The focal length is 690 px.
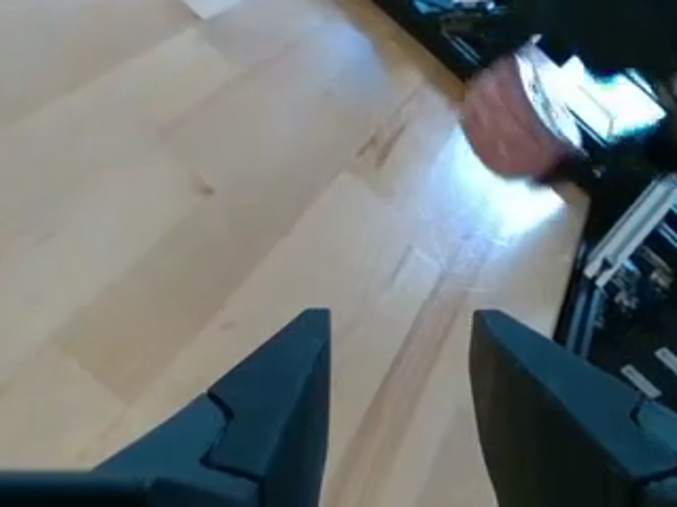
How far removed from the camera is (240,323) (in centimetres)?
35.5

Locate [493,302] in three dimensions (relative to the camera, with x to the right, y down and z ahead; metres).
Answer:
(0.107, 0.033, 0.478)

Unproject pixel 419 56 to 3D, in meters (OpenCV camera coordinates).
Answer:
(0.072, -0.176, 0.604)

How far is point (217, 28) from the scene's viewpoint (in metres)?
0.475

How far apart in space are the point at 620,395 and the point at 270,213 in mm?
342

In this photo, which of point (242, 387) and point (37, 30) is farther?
point (37, 30)

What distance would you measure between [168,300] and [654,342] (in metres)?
0.520

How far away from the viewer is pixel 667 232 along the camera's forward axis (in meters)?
0.640

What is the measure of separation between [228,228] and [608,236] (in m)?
0.337

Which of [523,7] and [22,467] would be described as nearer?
[22,467]

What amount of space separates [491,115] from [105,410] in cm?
22.6

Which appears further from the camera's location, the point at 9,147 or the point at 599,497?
the point at 9,147

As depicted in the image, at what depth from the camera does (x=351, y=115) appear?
50.3 cm

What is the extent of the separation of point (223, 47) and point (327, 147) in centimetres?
10.0

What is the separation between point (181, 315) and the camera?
33.9 centimetres

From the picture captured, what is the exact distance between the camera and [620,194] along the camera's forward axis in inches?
24.00

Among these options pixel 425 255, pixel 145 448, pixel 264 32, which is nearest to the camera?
pixel 145 448

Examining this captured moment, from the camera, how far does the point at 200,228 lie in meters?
0.374

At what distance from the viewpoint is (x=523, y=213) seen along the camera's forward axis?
0.560 m

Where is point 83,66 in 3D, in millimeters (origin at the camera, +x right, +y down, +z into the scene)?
(-147, -108, 390)

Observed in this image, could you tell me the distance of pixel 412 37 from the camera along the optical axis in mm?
618

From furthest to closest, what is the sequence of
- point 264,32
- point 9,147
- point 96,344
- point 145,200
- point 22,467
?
point 264,32 → point 145,200 → point 9,147 → point 96,344 → point 22,467

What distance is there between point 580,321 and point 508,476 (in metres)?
0.455
